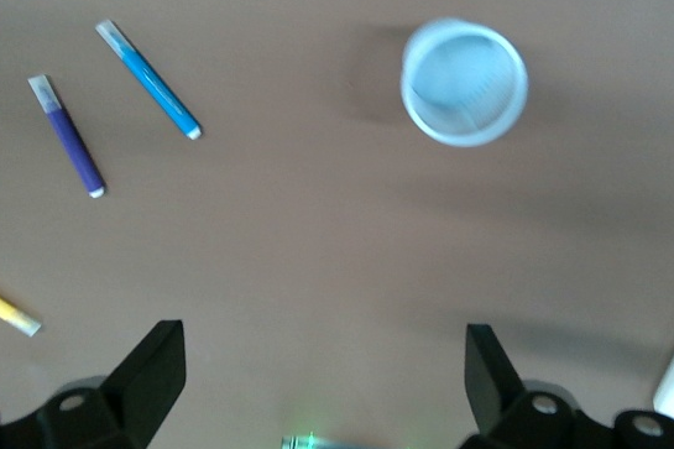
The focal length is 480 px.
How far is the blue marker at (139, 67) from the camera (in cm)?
43.8
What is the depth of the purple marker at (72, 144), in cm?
47.3
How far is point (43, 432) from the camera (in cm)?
9.8
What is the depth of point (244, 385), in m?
0.609
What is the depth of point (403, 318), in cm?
55.7
